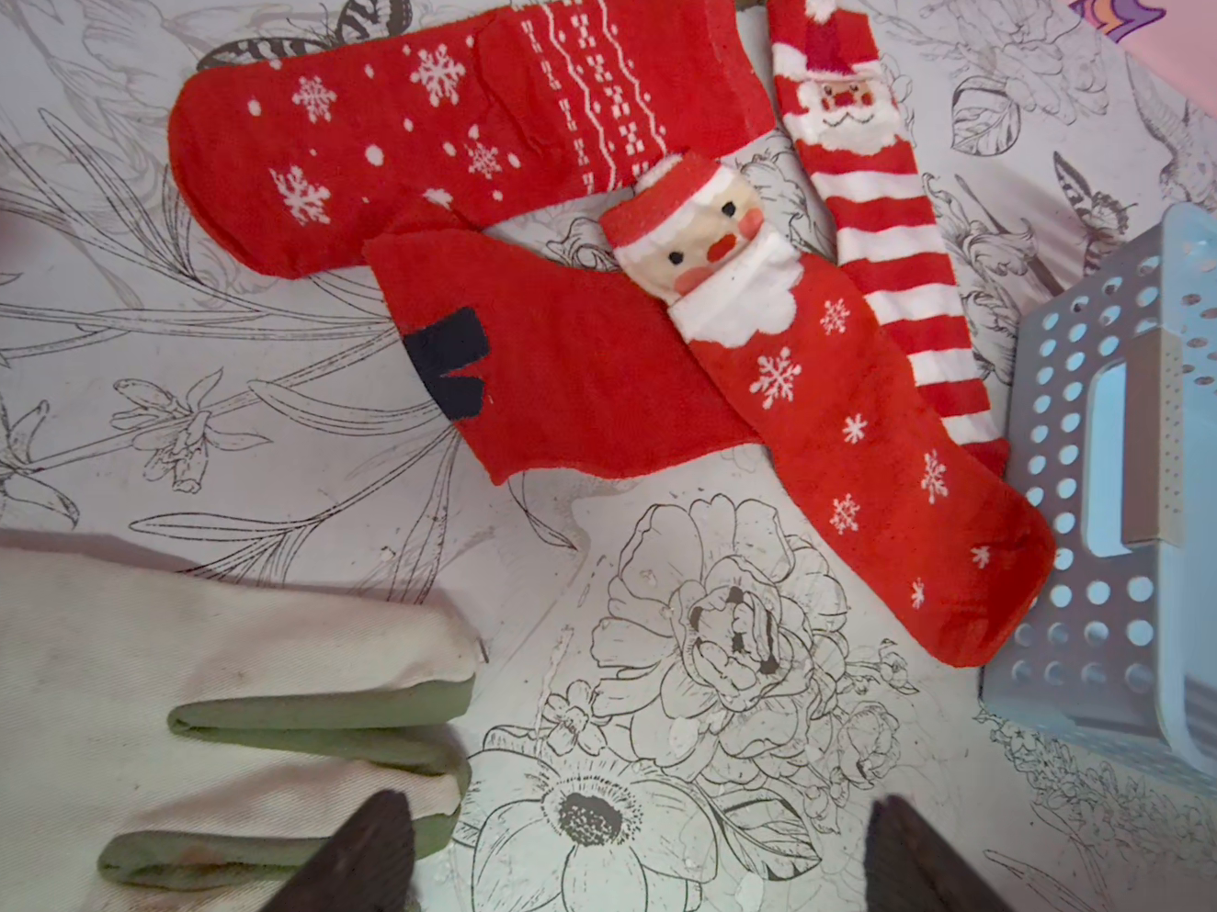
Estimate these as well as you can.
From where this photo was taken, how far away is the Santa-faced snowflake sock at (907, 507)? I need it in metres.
roughly 0.265 metres
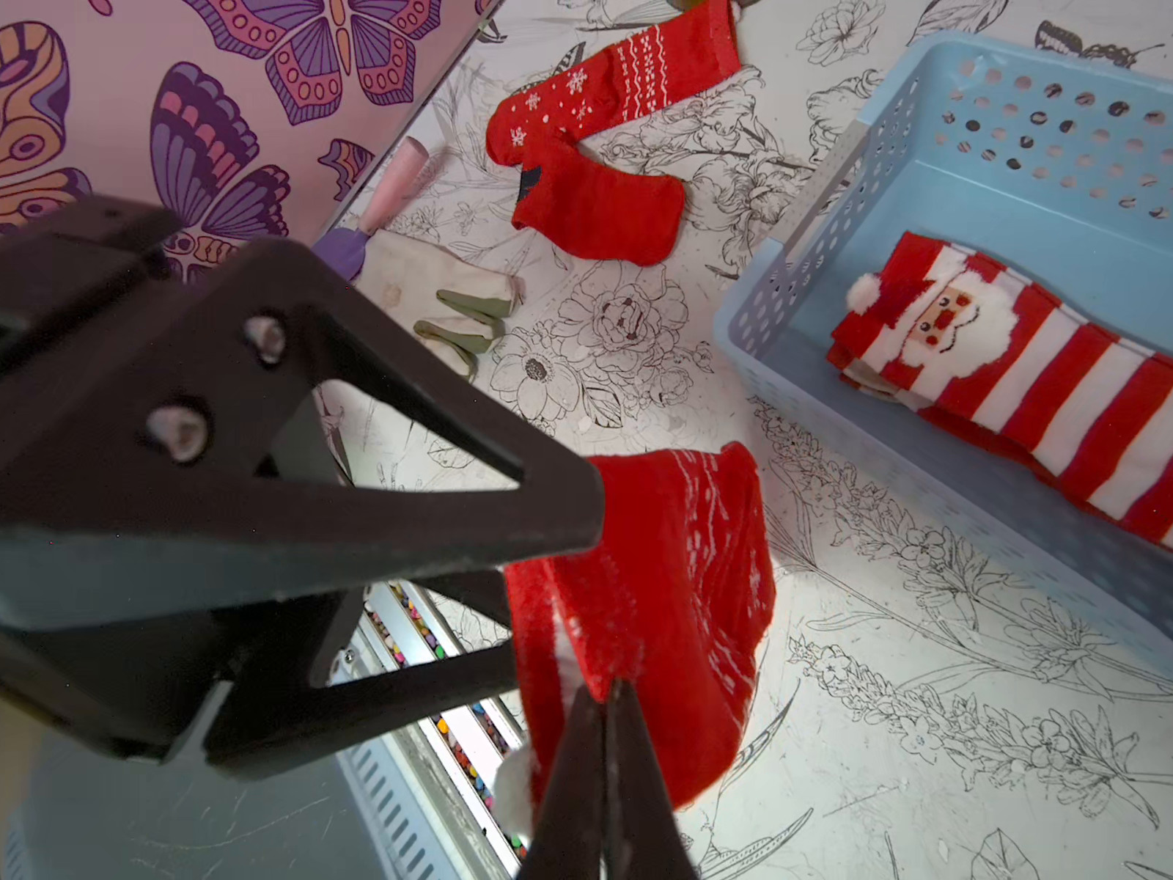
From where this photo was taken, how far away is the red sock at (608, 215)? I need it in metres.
roughly 0.422 metres
